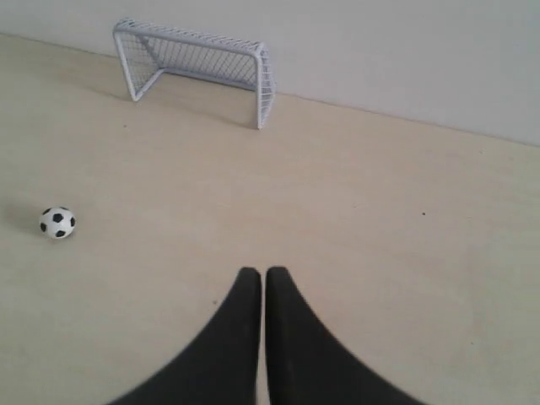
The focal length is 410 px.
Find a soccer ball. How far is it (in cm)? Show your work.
Position in the image: (56, 221)
Opposite edges: (57, 207), (57, 238)
Size in pixels = 238 - 207 = 31 px
Physical size ≈ 3.2 cm
Depth = focal length × physical size / size in pixels = 410 × 3.2 / 31 = 42.3 cm
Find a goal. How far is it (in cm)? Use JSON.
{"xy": [150, 50], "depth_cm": 62.2}
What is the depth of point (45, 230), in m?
0.445
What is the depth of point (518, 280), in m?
0.448
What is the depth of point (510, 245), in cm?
47.5
